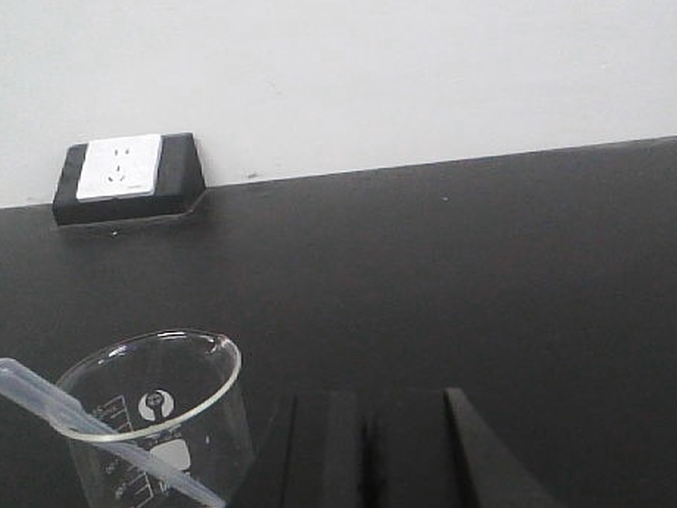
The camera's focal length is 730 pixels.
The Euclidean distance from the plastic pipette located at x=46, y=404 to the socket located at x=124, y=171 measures 22.4 inches.
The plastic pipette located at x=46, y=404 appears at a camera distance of 10.6 inches.
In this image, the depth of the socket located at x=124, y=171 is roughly 31.6 inches.
